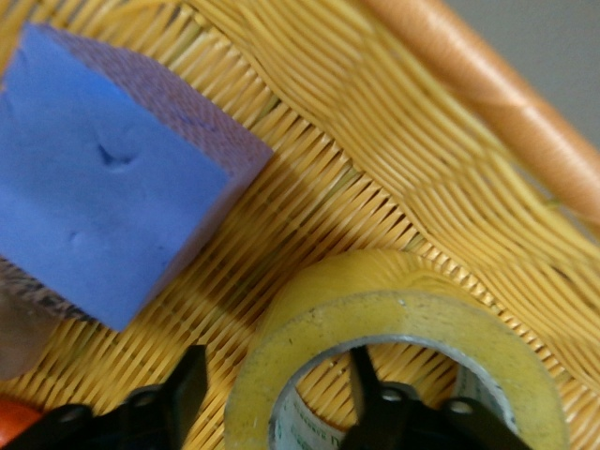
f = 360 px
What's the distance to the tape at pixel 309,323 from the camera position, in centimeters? 10.6 cm
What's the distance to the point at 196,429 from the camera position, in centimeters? 17.6 cm
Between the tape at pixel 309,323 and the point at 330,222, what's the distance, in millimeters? 56 mm
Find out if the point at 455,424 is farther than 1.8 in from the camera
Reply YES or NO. YES
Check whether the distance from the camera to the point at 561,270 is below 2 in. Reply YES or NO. NO
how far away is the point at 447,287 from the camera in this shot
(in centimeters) 12.6 cm
